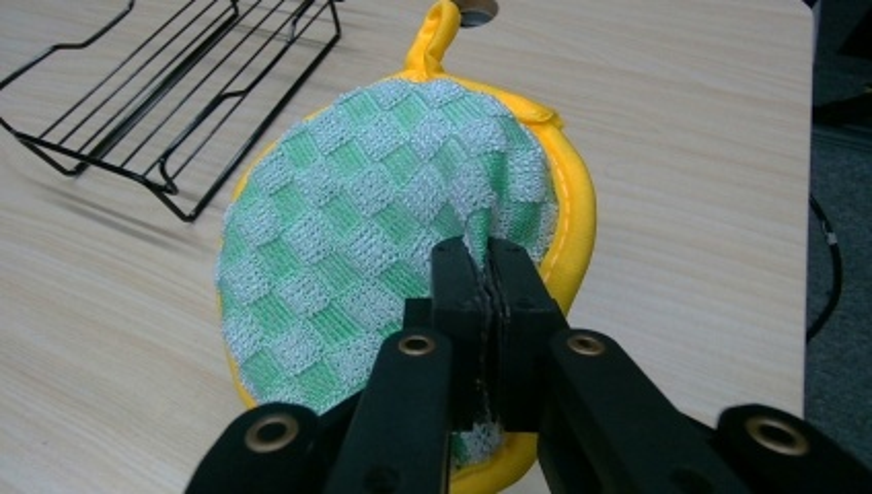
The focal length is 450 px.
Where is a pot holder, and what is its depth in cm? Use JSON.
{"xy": [434, 159], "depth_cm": 12.0}
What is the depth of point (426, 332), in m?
0.07
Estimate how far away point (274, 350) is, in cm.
11.8
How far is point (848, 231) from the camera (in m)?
0.98
